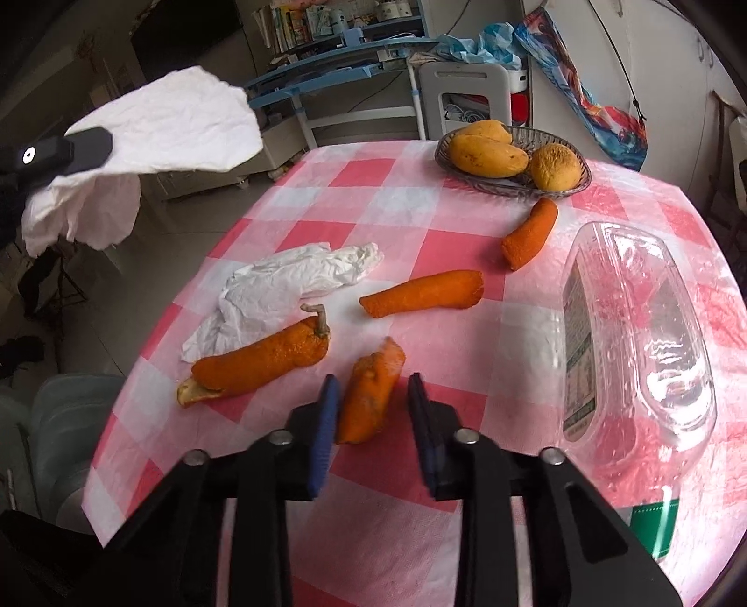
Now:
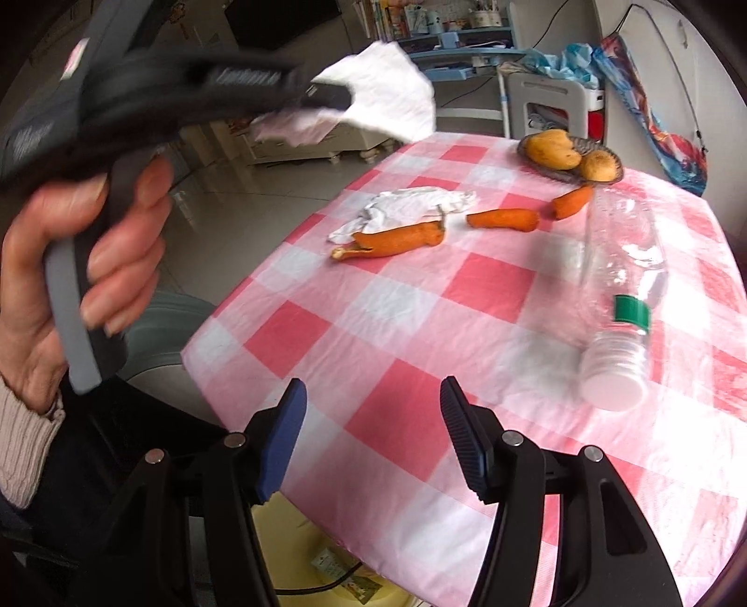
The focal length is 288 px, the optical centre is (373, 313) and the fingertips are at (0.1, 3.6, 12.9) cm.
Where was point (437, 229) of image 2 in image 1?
[313, 336]
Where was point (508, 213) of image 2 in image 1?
[430, 287]
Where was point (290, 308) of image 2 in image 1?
[153, 473]
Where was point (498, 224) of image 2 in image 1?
[415, 308]
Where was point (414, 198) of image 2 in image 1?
[278, 277]
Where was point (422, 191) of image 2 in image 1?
[292, 261]
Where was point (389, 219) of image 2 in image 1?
[247, 319]
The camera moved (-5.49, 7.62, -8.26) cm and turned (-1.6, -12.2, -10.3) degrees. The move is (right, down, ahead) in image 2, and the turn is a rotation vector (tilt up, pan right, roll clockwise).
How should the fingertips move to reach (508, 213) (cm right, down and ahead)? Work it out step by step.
Match in image 1: (430, 287)
Lens distortion: too large to triangulate
Estimated depth ~ 21.6 cm
Right of the camera ~ 11.5 cm
Down from the camera ~ -8.5 cm
Offset = (right, down, depth) - fingertips = (11.5, -8.5, 21.6) - (0.1, 3.6, 12.9) = (11.4, -12.1, 8.7) cm
Between the fingers? no
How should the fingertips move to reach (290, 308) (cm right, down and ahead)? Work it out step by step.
Match in image 1: (153, 473)
Lens distortion: too large to triangulate
Estimated depth ~ 23.1 cm
Right of the camera = (x - centre x) * depth / focal length = (290 - 373) * 23.1 / 288 = -6.7 cm
Down from the camera = (y - centre y) * depth / focal length = (308 - 313) * 23.1 / 288 = -0.4 cm
Offset = (right, down, depth) - fingertips = (-6.7, -0.4, 23.1) - (0.1, 3.6, 12.9) = (-6.8, -4.0, 10.2) cm
Between the fingers? no
